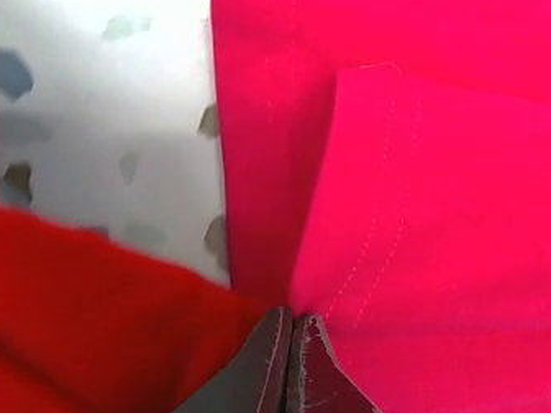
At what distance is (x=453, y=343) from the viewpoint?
172mm

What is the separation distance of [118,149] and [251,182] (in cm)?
3.7

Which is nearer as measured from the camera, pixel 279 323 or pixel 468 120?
pixel 279 323

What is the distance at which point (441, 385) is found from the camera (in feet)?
0.559

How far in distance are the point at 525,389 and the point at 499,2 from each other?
105mm

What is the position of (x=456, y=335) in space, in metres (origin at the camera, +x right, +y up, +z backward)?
(0.050, -0.035, -0.172)

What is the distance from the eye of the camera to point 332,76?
0.561ft

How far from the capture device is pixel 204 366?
0.133 m

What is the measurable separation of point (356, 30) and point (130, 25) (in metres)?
0.060

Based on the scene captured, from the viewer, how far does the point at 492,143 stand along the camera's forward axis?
166 mm

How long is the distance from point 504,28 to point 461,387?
98mm

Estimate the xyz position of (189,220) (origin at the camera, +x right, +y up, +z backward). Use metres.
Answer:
(-0.024, -0.004, -0.180)

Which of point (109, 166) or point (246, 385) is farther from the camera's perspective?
point (109, 166)

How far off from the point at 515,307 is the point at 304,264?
0.194 ft

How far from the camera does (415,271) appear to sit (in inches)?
6.53

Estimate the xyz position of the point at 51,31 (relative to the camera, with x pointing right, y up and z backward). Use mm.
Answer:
(-59, 46, -175)

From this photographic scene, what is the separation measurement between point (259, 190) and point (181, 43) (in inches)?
1.74

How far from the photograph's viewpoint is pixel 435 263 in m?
0.166

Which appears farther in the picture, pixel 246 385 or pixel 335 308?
pixel 335 308

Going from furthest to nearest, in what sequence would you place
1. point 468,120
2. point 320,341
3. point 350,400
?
1. point 468,120
2. point 320,341
3. point 350,400

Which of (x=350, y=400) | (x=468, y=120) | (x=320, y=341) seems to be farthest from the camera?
(x=468, y=120)

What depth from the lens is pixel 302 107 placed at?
172 millimetres

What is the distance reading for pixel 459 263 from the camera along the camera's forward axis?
16.6 centimetres
